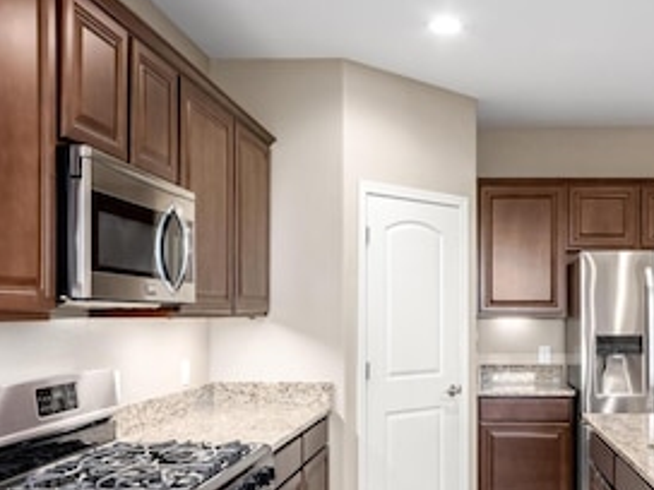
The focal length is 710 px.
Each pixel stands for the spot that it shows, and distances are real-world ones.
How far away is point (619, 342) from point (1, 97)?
3.59 metres

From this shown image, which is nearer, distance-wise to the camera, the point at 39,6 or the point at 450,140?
the point at 39,6

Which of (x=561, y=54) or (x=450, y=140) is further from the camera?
(x=450, y=140)

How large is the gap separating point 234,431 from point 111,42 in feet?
4.84

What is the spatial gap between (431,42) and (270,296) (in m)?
1.56

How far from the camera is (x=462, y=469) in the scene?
4.13 meters

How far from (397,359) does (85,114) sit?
2284 millimetres

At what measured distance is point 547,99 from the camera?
14.5 ft

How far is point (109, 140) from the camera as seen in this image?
2.30 m

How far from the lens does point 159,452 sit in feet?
7.88

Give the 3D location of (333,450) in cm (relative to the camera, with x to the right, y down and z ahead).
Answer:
(5, 109, 371)

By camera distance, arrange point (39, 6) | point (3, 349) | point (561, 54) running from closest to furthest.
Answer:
point (39, 6) → point (3, 349) → point (561, 54)

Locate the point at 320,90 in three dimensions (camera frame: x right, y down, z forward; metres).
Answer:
(0.00, -0.81, 3.98)

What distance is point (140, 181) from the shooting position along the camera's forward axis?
2.35 m

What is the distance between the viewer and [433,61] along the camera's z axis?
390 centimetres

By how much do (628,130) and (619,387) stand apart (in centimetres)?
193

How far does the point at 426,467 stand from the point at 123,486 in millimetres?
2379

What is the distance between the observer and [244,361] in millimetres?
3884

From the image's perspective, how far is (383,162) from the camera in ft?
13.3

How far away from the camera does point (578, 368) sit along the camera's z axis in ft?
14.2

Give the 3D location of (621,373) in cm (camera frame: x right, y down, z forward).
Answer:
(184, 80, 413)

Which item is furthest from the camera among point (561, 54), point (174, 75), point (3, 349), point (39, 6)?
point (561, 54)

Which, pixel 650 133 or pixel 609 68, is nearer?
pixel 609 68
